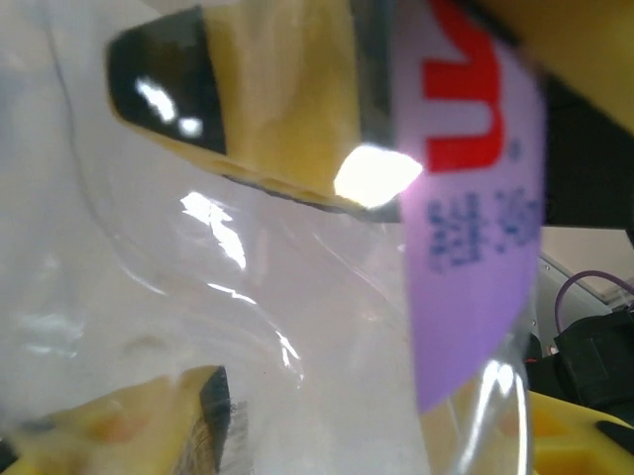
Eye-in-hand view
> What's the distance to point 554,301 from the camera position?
59.9 centimeters
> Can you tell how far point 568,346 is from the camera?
36.0 centimeters
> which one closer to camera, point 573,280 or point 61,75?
point 61,75
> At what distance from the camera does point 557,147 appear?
7.5 centimeters
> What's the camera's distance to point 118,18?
44.1 centimeters
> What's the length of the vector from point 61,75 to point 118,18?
13.4 centimeters
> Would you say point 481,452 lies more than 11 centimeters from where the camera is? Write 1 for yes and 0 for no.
0
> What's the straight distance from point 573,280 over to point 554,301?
9.2 centimeters
